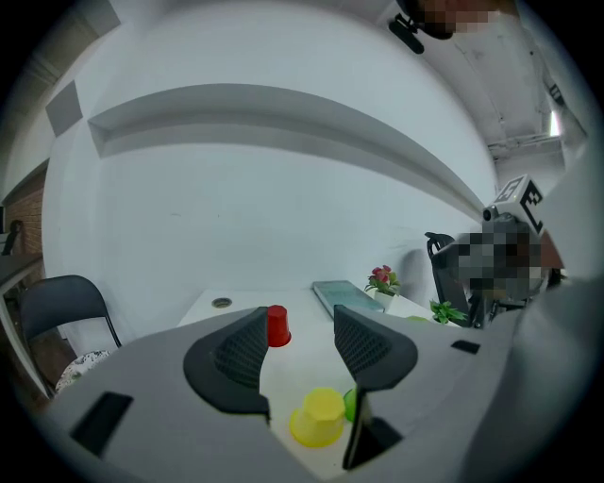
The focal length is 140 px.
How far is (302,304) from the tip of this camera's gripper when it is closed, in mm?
400

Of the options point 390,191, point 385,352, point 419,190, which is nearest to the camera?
point 385,352

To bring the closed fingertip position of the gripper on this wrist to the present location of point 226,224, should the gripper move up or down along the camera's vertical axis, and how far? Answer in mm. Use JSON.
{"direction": "up", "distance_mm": 108}

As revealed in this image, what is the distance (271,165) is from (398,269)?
0.86 m

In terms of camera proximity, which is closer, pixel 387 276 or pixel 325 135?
pixel 387 276

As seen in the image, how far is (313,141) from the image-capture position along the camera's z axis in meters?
0.53

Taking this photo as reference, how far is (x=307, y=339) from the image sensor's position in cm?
30.5

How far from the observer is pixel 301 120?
0.50 metres

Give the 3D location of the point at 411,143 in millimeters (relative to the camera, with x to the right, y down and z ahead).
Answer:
(538, -466, 516)

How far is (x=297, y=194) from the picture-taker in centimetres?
54.2

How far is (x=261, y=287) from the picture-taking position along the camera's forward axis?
54.2 centimetres

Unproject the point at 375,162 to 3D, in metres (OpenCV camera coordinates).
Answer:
(0.374, -0.385, 0.621)

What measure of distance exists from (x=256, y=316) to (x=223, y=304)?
43.1 cm

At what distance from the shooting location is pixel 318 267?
0.60 meters

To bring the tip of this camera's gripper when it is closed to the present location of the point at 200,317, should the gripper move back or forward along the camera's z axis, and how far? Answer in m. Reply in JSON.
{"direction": "forward", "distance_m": 0.215}

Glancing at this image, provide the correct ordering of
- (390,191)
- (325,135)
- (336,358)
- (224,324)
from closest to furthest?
1. (224,324)
2. (336,358)
3. (325,135)
4. (390,191)

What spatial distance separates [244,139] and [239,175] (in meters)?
0.15

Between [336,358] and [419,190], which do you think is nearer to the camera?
[336,358]

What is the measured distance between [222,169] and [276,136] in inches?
9.86

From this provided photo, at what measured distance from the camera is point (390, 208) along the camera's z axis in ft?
2.19

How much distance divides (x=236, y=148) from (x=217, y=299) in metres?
0.56

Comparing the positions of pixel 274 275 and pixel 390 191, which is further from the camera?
pixel 390 191

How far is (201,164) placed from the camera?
1.432 ft

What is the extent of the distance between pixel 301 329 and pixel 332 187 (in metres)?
0.53

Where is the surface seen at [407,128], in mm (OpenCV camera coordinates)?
(498, -517, 473)

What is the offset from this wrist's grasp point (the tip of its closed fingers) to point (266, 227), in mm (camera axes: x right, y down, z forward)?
(-136, -96, 416)

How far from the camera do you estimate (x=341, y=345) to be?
0.267 feet
